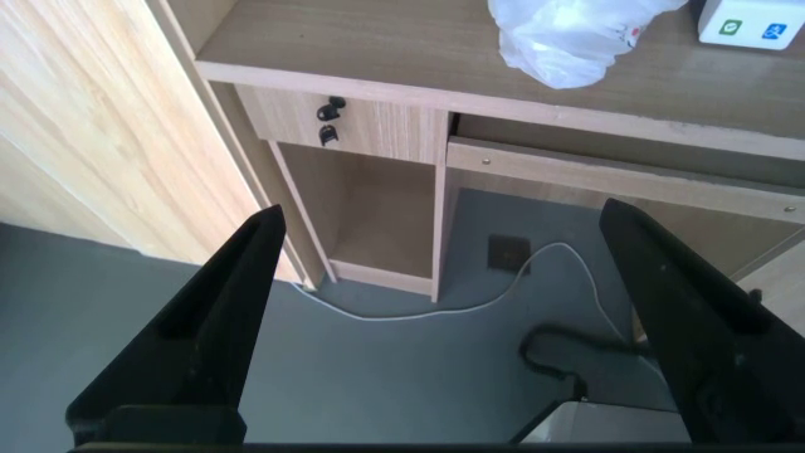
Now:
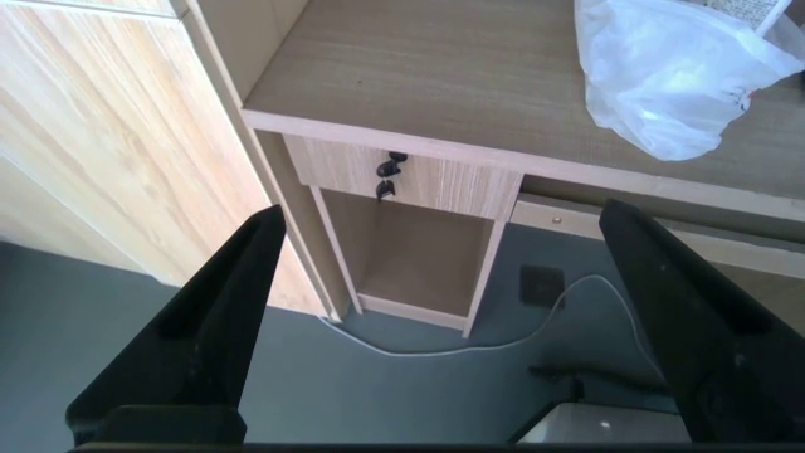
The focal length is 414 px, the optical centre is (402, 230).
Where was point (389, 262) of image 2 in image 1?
[359, 230]
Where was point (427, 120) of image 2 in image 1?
[357, 65]
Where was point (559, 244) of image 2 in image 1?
[525, 215]
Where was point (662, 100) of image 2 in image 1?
[551, 34]
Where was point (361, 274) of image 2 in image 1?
[334, 241]
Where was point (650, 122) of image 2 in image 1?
[542, 54]
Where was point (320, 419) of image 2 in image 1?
[294, 379]
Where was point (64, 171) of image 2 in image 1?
[42, 134]
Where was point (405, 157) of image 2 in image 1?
[344, 103]
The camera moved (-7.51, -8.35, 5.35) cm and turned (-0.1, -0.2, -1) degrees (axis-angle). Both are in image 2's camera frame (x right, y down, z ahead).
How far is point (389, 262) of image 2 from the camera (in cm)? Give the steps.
In image 1: (359, 230)
Lens distortion: small
With the camera's turn undone = (359, 230) rotated by (0.1, 0.2, 1) degrees = (360, 229)
Parallax in y = 229 − 262 = -33 px
Pixels from centre = 229 − 230 = -1 px
Depth = (focal length × move down − pixels from centre × move ahead) / parallax = (414 × (-8.35) − (-1) × 5.35) / (-33) = (-3456.9 − (-5.35)) / (-33) = -3451.55 / (-33) = 104.6 cm
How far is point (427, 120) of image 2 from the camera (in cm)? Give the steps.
In image 1: (357, 65)
Lens distortion: small
With the camera's turn undone = (357, 65) rotated by (0.1, 0.2, 1) degrees = (361, 63)
Parallax in x = 361 − 427 = -66 px
Pixels from centre = 361 − 402 = -41 px
Depth = (focal length × move right − pixels from centre × move ahead) / parallax = (414 × (-7.51) − (-41) × 5.35) / (-66) = (-3109.14 − (-219.35)) / (-66) = -2889.79 / (-66) = 43.8 cm
